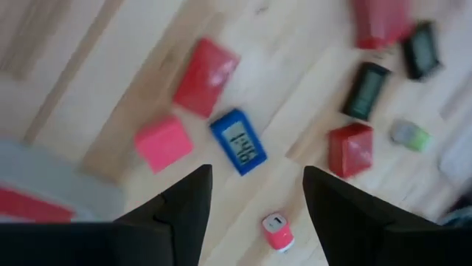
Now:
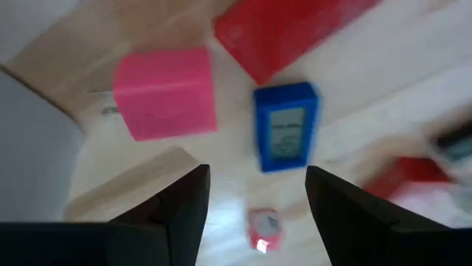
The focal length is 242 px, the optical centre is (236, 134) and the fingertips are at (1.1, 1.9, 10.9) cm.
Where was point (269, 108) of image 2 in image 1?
[221, 129]
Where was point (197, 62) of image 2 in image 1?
[170, 119]
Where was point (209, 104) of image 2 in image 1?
[185, 136]
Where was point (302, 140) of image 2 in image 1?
[253, 142]
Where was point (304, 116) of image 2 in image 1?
[244, 126]
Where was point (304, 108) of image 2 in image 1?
[240, 121]
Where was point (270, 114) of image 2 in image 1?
[223, 133]
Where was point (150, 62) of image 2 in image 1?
[150, 126]
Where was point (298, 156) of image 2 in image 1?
[258, 154]
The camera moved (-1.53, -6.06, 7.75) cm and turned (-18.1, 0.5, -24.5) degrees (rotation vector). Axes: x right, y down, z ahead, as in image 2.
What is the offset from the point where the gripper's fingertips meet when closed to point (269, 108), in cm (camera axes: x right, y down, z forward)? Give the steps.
Same point in image 1: (221, 129)
Lens distortion: small
Without the rotation = (221, 129) rotated by (18.1, -0.5, 24.5) degrees = (238, 45)
Parallax in y = 45 − 108 = -63 px
Pixels from centre = 45 − 134 = -89 px
Depth = (focal length × move down − pixels from centre × move ahead) / parallax = (242 × (-6.06) − (-89) × 7.75) / (-63) = (-1466.52 − (-689.75)) / (-63) = -776.77 / (-63) = 12.3 cm
Right of the camera = (x − centre x) × depth / focal length = (269 − 236) × 12.3 / 242 = 1.7 cm
Down from the camera = (y − centre y) × depth / focal length = (108 − 134) × 12.3 / 242 = -1.3 cm
From the fingertips = (right, down, depth) − fingertips = (1.7, -1.3, 12.3) − (1.1, 1.9, 10.9) = (0.6, -3.2, 1.4) cm
Between the fingers? no
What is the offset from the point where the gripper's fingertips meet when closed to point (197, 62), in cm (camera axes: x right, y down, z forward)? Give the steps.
Same point in image 1: (170, 119)
Lens distortion: small
Without the rotation = (170, 119) rotated by (18.1, -0.5, 24.5) degrees = (192, 10)
Parallax in y = 10 − 62 = -52 px
Pixels from centre = 10 − 134 = -124 px
Depth = (focal length × move down − pixels from centre × move ahead) / parallax = (242 × (-6.06) − (-124) × 7.75) / (-52) = (-1466.52 − (-961)) / (-52) = -505.52 / (-52) = 9.7 cm
Right of the camera = (x − centre x) × depth / focal length = (197 − 236) × 9.7 / 242 = -1.6 cm
Down from the camera = (y − centre y) × depth / focal length = (62 − 134) × 9.7 / 242 = -2.9 cm
From the fingertips = (right, down, depth) − fingertips = (-1.6, -2.9, 9.7) − (1.1, 1.9, 10.9) = (-2.7, -4.8, -1.2) cm
Between the fingers? no
